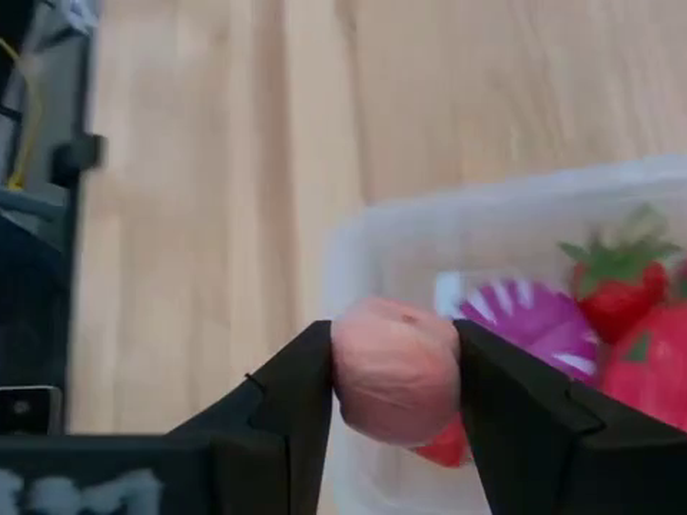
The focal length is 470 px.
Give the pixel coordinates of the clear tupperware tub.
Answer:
(359, 245)

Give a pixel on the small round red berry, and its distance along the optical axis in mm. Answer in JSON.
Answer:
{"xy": [397, 375], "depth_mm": 90}

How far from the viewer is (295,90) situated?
28.2cm

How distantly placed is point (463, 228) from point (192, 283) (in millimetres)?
166

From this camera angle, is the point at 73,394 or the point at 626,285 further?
the point at 73,394

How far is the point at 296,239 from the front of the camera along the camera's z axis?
0.849 feet

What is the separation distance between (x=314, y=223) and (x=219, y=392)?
0.357 ft

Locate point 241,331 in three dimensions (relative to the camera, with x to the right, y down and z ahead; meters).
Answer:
(-0.058, 0.042, 0.263)

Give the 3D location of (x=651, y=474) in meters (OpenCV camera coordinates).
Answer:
(0.030, 0.021, 0.044)

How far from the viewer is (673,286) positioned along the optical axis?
0.148m

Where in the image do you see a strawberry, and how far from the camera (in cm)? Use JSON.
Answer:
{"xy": [620, 286], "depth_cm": 15.6}

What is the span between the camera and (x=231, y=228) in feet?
0.923

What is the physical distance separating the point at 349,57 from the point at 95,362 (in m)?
0.255

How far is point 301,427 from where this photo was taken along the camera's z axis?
6.7 cm

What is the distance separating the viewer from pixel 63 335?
329mm

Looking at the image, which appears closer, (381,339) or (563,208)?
(381,339)

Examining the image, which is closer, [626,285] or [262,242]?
[626,285]

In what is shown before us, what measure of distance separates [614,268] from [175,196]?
0.257 m

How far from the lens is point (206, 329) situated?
0.898 feet

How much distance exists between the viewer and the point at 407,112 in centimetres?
24.5
